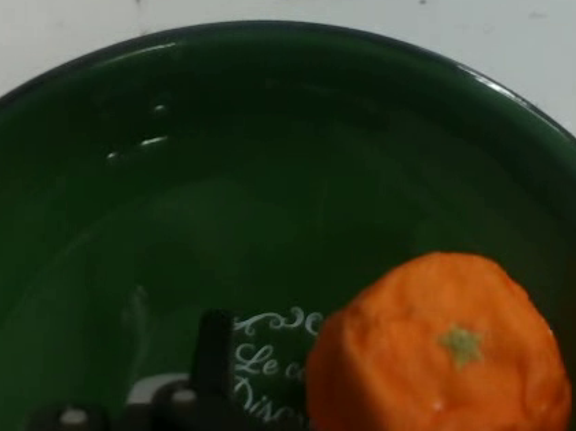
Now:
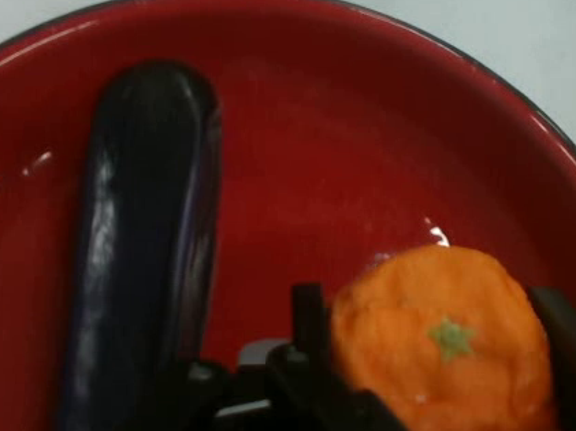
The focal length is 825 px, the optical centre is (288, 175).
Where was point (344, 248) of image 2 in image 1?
out of view
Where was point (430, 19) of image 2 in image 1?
out of view
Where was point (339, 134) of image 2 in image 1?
out of view
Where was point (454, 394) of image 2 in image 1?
moved
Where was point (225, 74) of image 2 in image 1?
out of view
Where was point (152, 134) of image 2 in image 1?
out of view
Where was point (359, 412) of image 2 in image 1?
on the gripper
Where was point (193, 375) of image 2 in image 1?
on the gripper
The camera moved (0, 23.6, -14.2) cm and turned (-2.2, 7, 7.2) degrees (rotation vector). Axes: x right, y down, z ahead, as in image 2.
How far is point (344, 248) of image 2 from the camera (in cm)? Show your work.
Match in image 1: out of view, so can't triangulate
Depth ~ 27.0 cm
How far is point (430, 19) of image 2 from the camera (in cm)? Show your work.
Match in image 1: out of view, so can't triangulate
Depth ~ 31.2 cm
